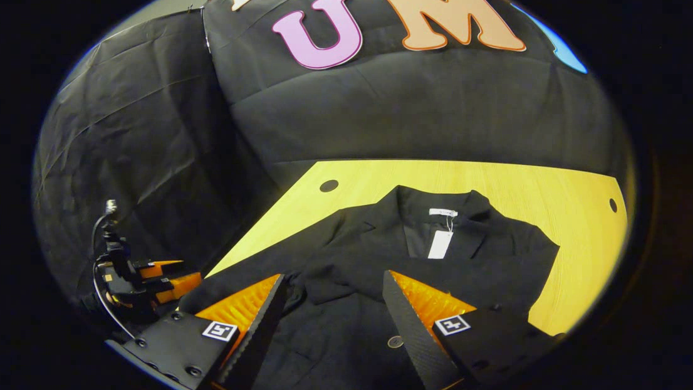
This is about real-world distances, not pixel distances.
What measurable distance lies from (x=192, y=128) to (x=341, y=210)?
72.4 cm

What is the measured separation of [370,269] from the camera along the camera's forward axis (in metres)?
0.261

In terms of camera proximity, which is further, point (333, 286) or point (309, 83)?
point (309, 83)

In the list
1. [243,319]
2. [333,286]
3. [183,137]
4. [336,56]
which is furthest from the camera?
[183,137]

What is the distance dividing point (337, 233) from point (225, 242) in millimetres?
645

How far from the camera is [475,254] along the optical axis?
9.66 inches

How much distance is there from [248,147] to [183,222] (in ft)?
1.710

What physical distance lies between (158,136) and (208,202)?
0.381 meters

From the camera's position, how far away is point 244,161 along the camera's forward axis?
0.889 metres

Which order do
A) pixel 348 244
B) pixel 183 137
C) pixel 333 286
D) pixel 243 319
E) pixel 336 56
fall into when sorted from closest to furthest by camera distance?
pixel 243 319 < pixel 333 286 < pixel 348 244 < pixel 336 56 < pixel 183 137

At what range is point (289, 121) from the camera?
72.8 cm

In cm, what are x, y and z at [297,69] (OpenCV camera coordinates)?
(-15.1, -48.7, 56.5)

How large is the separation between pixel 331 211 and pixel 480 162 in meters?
0.424

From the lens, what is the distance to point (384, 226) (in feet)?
1.192

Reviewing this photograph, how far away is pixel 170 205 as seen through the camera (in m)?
0.551

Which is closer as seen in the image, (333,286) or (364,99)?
(333,286)

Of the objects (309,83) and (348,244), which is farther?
(309,83)

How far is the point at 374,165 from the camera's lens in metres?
0.555

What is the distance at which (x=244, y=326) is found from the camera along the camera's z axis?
0.068 meters

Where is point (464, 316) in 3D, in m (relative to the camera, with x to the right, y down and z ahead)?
(0.056, 0.060, 0.066)

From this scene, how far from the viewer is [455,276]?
21.2 centimetres

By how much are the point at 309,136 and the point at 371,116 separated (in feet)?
0.862

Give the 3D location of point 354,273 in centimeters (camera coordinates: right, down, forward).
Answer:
(1.4, 12.2, 26.9)
